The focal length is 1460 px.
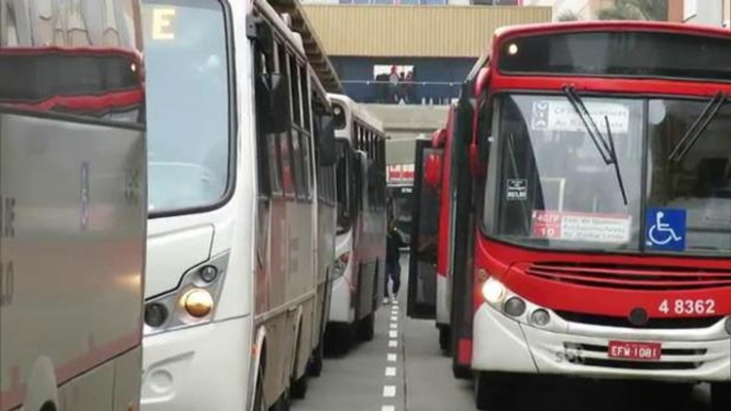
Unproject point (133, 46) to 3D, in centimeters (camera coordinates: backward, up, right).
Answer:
(-631, 69, -100)

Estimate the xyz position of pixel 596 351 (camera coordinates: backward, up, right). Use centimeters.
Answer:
(-1127, -113, 178)

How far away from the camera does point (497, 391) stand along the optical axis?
12.8 meters

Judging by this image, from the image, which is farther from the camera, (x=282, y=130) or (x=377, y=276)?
(x=377, y=276)

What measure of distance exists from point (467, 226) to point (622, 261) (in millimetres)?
1372

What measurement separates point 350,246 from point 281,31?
8.16m

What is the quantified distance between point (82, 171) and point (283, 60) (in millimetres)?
5664

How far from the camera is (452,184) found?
51.9ft

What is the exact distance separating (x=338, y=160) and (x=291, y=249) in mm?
7554

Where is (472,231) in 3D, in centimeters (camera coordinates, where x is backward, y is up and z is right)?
(-1176, -21, 86)

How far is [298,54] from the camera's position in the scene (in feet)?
39.6

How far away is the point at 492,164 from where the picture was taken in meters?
11.5

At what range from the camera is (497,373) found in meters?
12.5

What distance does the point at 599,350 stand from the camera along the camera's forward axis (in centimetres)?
1127

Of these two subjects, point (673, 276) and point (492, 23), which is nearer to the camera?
point (673, 276)

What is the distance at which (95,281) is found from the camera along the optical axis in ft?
17.7

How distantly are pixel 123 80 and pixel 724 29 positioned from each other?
7.07 meters

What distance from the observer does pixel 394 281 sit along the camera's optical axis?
1230 inches

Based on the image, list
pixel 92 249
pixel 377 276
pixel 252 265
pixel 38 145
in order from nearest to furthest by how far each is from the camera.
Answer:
pixel 38 145 → pixel 92 249 → pixel 252 265 → pixel 377 276

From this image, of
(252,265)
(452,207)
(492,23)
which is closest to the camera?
(252,265)

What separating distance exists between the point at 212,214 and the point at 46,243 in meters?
3.37

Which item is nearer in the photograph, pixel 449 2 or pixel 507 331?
pixel 507 331

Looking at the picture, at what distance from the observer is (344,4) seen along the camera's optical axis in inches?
2650
